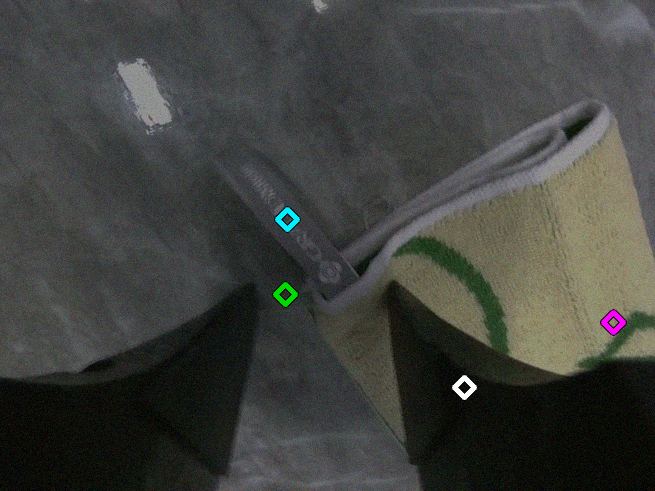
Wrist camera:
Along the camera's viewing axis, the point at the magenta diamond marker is 6 inches out.
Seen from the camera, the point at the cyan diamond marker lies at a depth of 5 inches.
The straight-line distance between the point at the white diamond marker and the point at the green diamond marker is 4 inches.
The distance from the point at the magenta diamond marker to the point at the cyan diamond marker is 5 inches.
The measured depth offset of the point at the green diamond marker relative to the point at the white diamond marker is 4 inches.
